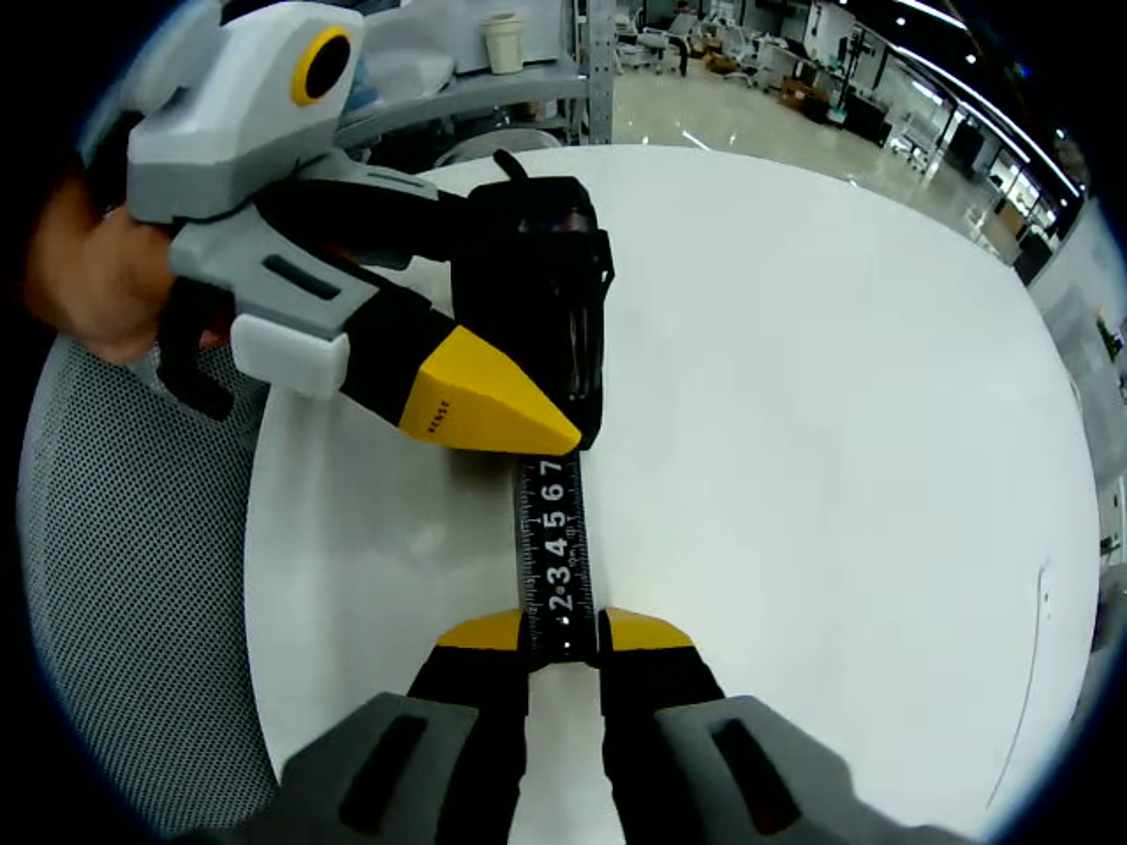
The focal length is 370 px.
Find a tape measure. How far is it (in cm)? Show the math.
Location: (560, 624)
Edges: (518, 562), (586, 556)
Size in pixels = √((586 - 518)² + (562 - 556)²) = 68 px
True size ≈ 2.2 cm
Distance from the camera = focal length · true size / size in pixels = 370 · 2.2 / 68 = 12.0 cm
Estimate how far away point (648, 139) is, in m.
1.739
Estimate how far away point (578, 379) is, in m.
0.109
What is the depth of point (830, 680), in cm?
10.8
